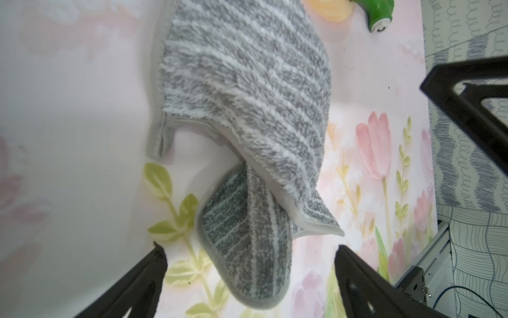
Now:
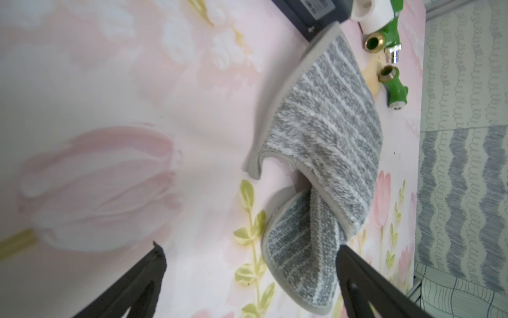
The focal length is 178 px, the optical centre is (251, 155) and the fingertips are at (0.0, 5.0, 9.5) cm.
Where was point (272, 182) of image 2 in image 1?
[196, 157]
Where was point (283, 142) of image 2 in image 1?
[186, 103]
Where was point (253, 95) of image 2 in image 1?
[136, 49]
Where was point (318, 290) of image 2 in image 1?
[254, 282]
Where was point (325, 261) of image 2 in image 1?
[258, 243]
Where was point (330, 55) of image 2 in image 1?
out of view
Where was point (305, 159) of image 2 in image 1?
[220, 117]
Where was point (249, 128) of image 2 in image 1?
[141, 96]
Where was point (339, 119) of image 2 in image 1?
[247, 48]
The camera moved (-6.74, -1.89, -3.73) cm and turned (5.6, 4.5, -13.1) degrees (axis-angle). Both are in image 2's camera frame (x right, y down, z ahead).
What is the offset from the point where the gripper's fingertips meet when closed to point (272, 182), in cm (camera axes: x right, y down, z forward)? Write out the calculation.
In image 1: (196, 157)
Lens distortion: small
Corrected for the turn = (196, 157) rotated by (-5.6, -4.5, 13.1) degrees = (179, 160)
Shift in x = 179 - 272 = -93 px
Pixels from centre = 179 - 251 = -72 px
Depth = (focal length * move right - pixels from centre * move ahead) / shift = (178 * (-6.74) - (-72) * (-3.73)) / (-93) = (-1199.72 - 268.56) / (-93) = -1468.28 / (-93) = 15.8 cm
Right of the camera ≈ 1.9 cm
Down from the camera ≈ 2.2 cm
From the fingertips = (right, down, depth) - fingertips = (1.9, 2.2, 15.8) - (0.0, 5.0, 9.5) = (1.9, -2.8, 6.3) cm
If I closed now, would that point be between the fingertips? no
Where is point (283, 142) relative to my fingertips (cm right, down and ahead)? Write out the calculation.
In image 1: (186, 103)
Lens distortion: small
Corrected for the turn = (186, 103) rotated by (-5.6, -4.5, 13.1) degrees = (184, 105)
Shift in x = 184 - 283 = -99 px
Pixels from centre = 184 - 251 = -67 px
Depth = (focal length * move right - pixels from centre * move ahead) / shift = (178 * (-6.74) - (-67) * (-3.73)) / (-99) = (-1199.72 - 249.91) / (-99) = -1449.63 / (-99) = 14.6 cm
Right of the camera = (x - centre x) * depth / focal length = (283 - 251) * 14.6 / 178 = 2.6 cm
Down from the camera = (y - centre y) * depth / focal length = (142 - 155) * 14.6 / 178 = -1.1 cm
From the fingertips = (right, down, depth) - fingertips = (2.6, -1.1, 14.6) - (0.0, 5.0, 9.5) = (2.6, -6.1, 5.1) cm
If I closed now, would that point be between the fingertips? no
